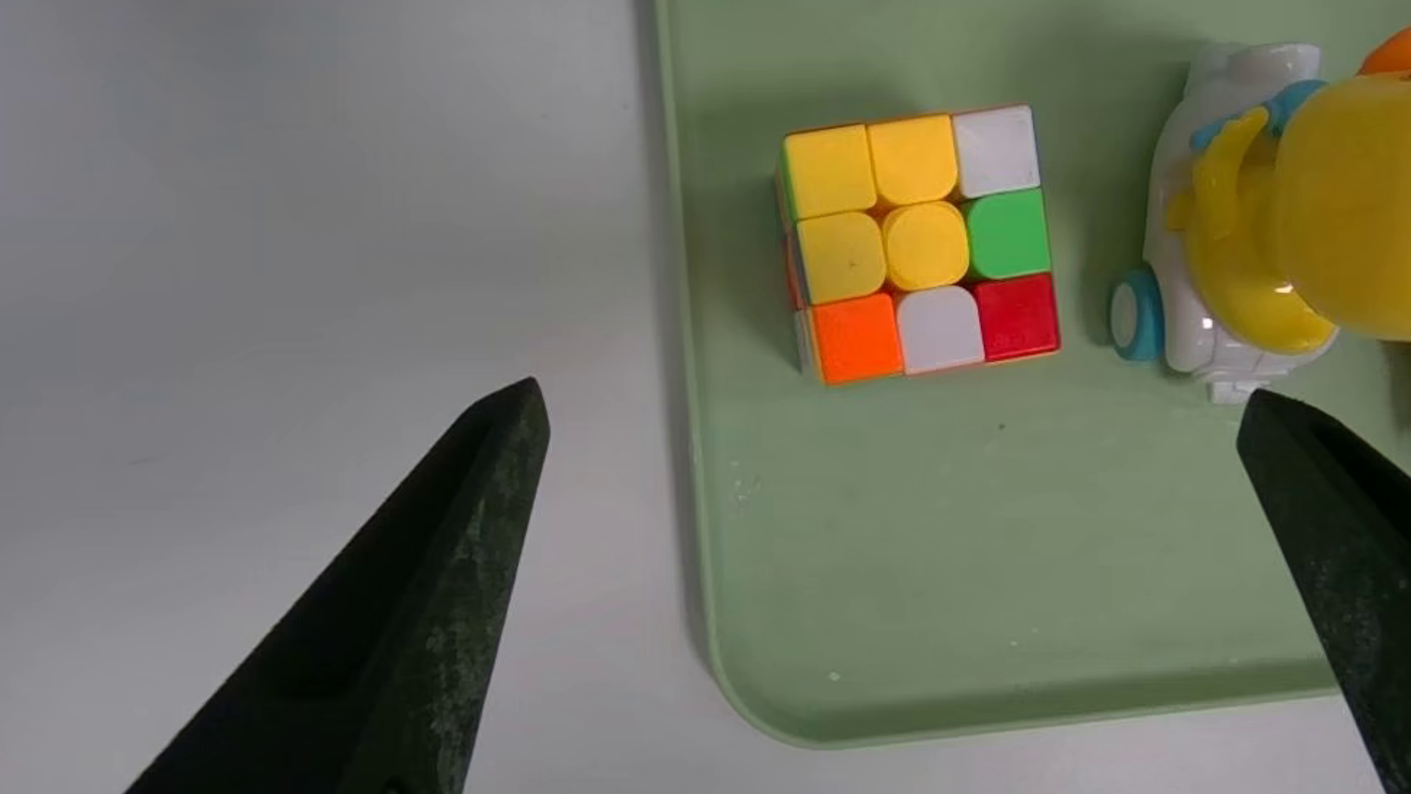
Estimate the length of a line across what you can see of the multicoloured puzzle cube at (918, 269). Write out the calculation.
True size ~ 5.5 cm
Edges: (899, 119), (931, 371)
Size in pixels = sqrt((931 - 899)**2 + (371 - 119)**2) = 254 px
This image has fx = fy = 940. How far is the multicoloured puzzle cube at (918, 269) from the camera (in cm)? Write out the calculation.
Distance = focal length * true size / size in pixels = 940 * 5.5 / 254 = 20.4 cm
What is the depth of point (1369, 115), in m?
0.169
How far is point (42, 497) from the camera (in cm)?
24.8
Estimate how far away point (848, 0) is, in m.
0.253
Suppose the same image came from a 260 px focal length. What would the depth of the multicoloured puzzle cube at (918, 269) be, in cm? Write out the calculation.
Distance = focal length * true size / size in pixels = 260 * 5.5 / 254 = 5.6 cm
